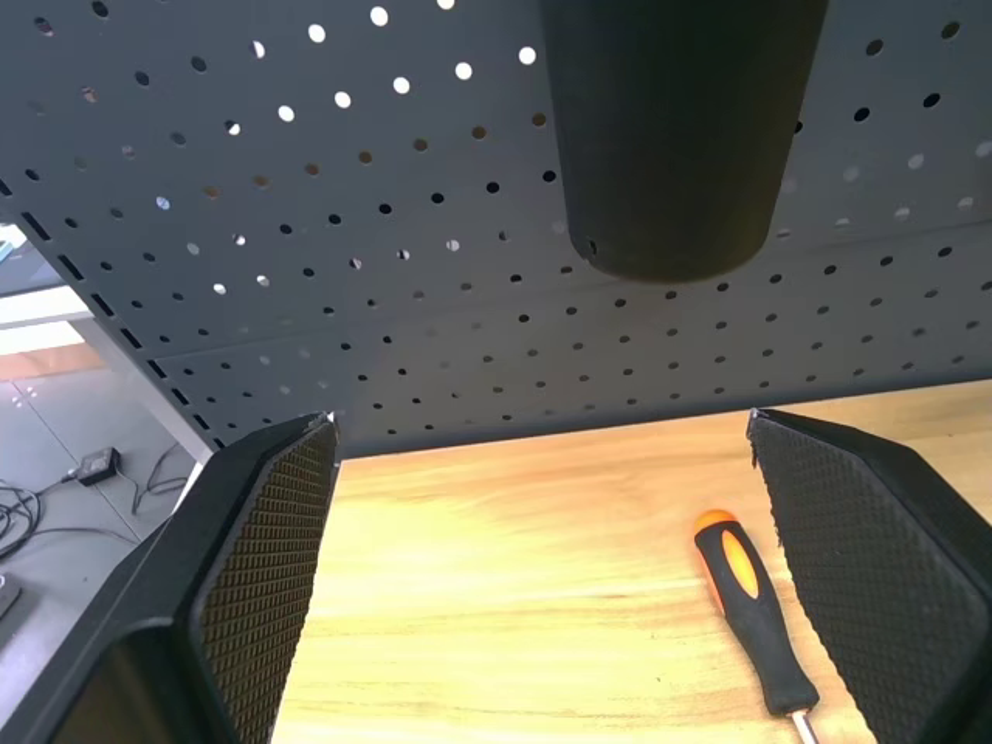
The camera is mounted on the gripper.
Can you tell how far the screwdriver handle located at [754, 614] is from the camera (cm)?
About 25.5 cm.
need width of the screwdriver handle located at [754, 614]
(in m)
About 0.022 m.
